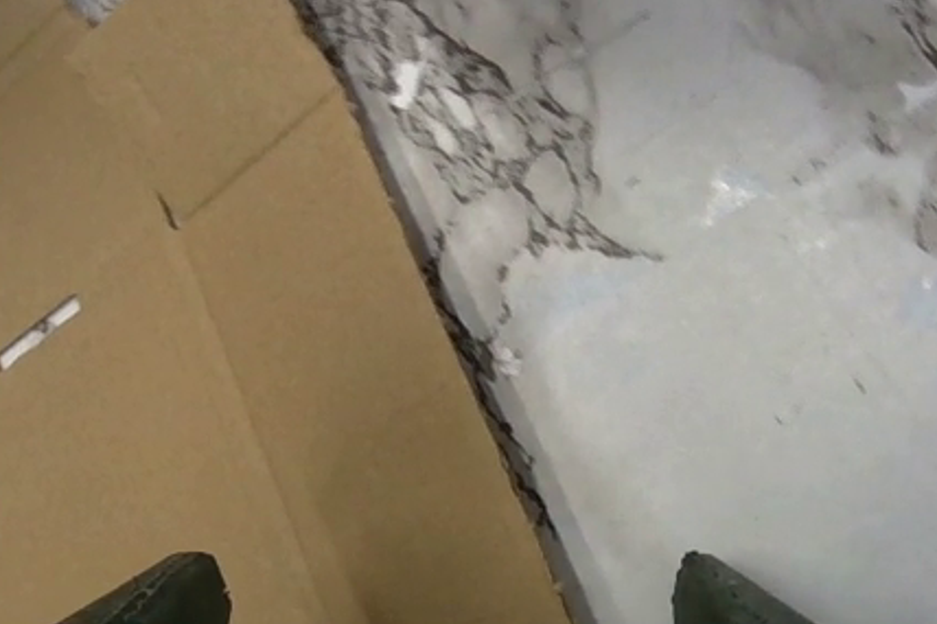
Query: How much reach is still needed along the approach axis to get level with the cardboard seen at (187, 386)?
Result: Approx. 0.054 metres.
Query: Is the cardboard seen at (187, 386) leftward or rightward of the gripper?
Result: Left.
